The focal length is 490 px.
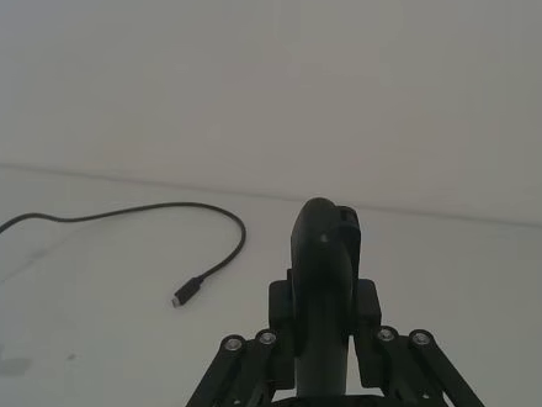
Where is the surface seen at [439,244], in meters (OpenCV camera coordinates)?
(0.186, 0.046, 0.525)

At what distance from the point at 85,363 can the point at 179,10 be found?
0.39 meters

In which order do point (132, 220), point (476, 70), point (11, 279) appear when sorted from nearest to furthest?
point (11, 279), point (476, 70), point (132, 220)

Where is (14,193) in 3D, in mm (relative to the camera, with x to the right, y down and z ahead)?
(-327, -13, 637)

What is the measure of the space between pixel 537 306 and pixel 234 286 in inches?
11.07

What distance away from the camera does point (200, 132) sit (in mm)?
633

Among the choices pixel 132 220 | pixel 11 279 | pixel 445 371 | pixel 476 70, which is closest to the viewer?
pixel 445 371

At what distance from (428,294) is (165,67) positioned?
405 millimetres

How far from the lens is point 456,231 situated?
0.55 meters

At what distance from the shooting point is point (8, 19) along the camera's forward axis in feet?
2.04

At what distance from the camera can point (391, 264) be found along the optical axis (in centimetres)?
48.9

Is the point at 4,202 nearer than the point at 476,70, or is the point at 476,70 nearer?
the point at 476,70

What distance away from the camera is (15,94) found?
0.67 meters

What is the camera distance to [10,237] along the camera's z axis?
536mm

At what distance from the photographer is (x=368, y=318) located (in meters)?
0.15

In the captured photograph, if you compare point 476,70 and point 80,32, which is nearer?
point 476,70

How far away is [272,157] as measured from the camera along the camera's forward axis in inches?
24.58

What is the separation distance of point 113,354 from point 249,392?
284 mm

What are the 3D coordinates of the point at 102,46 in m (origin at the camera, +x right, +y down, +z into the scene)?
(-0.207, -0.194, 0.609)

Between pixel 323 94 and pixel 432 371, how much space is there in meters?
0.47

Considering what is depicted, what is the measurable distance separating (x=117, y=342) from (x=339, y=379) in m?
0.28

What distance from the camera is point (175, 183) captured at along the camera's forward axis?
677 millimetres

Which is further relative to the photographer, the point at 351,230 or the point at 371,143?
the point at 371,143
